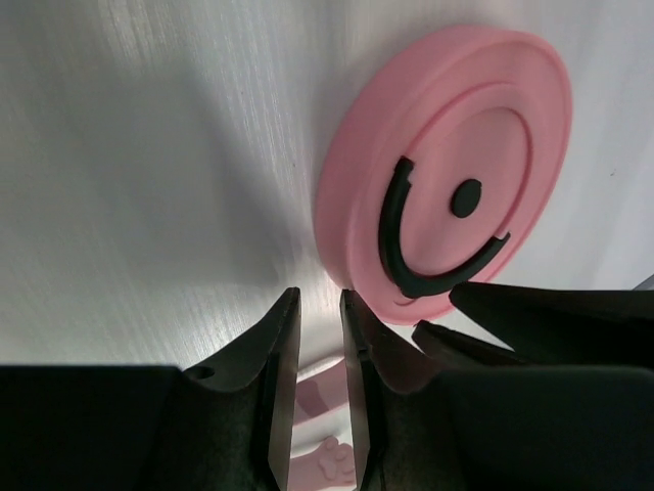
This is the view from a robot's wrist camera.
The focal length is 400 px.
Operator: Tell me which of the point at (281, 130) and the point at (296, 429) is more distant from the lens. Format: JSON
Robot: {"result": "point at (296, 429)"}
Operator: Say how far the point at (460, 177) is from the point at (548, 254). (Unit: centimeters) Format: JSON
Robot: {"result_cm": 15.3}
Operator: What's the spatial distance between the point at (364, 403) and the point at (296, 429)? (Unit: centimeters) Format: JSON
Robot: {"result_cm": 15.0}
Operator: Which object lies further away from the lens, the point at (460, 177) or the point at (631, 407)? Format: JSON
Robot: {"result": "point at (460, 177)"}
Operator: Distance, the point at (281, 130) to the point at (631, 407)? (Unit: centimeters) Format: JSON
Robot: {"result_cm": 11.0}
Operator: Please report the distance between the lens and the point at (616, 282). (Unit: centimeters) Format: JSON
Robot: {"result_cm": 39.0}
